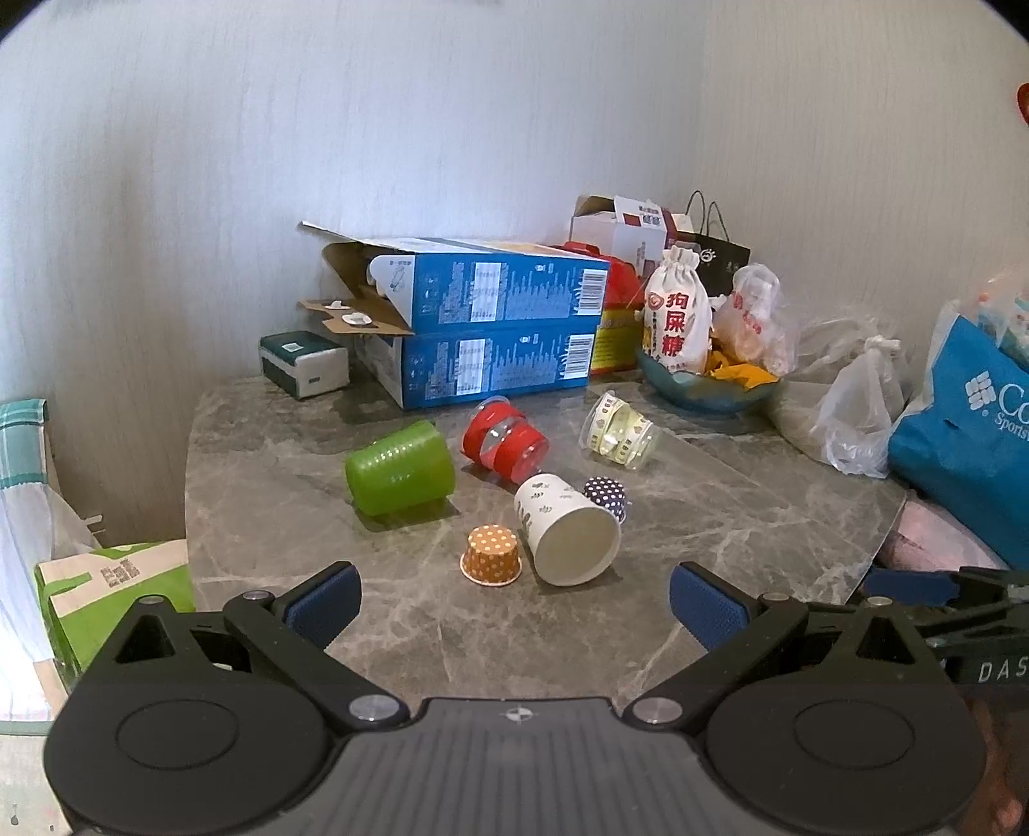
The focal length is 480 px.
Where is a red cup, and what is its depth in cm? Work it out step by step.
Pixel: (505, 441)
Endpoints: (484, 467), (525, 417)
Size in pixels = √((525 - 484)² + (467 - 417)²) = 65 px
True size ≈ 6.4 cm
Depth = focal length × true size / size in pixels = 480 × 6.4 / 65 = 47.3 cm
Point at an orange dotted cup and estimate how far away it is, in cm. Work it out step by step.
Pixel: (492, 557)
Endpoints: (491, 524), (491, 586)
Size in pixels = 586 - 524 = 62 px
True size ≈ 4.9 cm
Depth = focal length × true size / size in pixels = 480 × 4.9 / 62 = 37.9 cm
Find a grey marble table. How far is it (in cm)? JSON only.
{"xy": [740, 515], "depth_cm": 47.2}
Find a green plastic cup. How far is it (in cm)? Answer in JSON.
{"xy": [402, 467], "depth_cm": 40.2}
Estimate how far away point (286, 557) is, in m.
0.358
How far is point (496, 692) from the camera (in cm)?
27.5
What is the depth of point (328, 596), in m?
0.112
